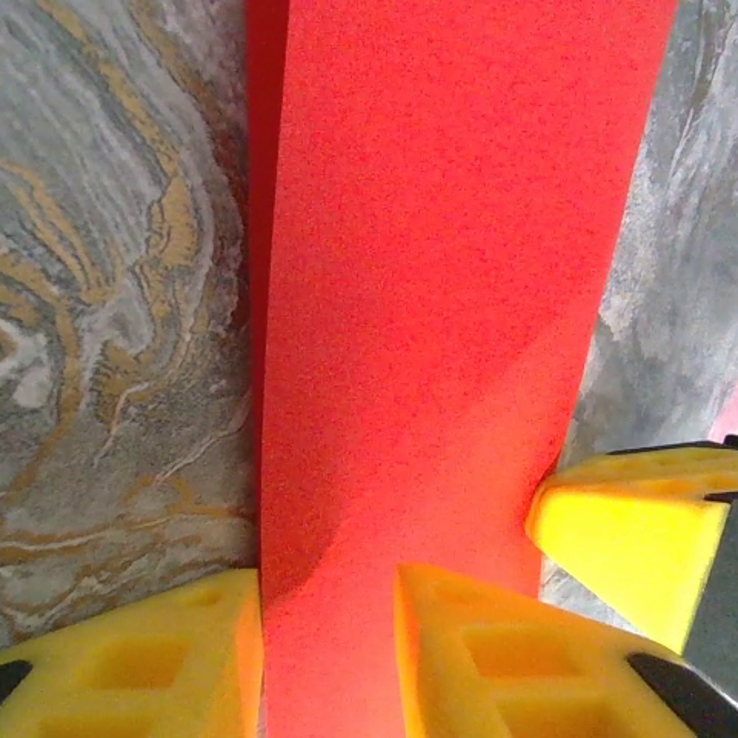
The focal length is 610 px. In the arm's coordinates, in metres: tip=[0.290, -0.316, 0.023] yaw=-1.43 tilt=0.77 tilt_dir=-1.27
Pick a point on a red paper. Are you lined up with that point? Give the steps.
Red paper: pixel (458, 134)
Where the gripper would land if lowered straight down: (293, 575)
Gap right in the picture: about 0.033 m
Gap up in the picture: about 0.067 m
Picture right, in the arm's axes = (cos(yaw), sin(yaw)) = (cos(-1.43), sin(-1.43)) = (0.140, -0.990)
Picture up, in the arm's axes = (-sin(yaw), cos(yaw)) = (0.990, 0.140)
Move = gap right * picture right + gap up * picture up = 0.033 * (0.140, -0.990) + 0.067 * (0.990, 0.140) = (0.071, -0.023) m
Target = tip + move = (0.290, -0.316) + (0.071, -0.023) = (0.361, -0.339) m
Length of the move = sqrt(0.071^2 + (-0.023)^2) = 0.075 m
Lined up (within 0.02 m)? 0.075 >= 0.02, so no
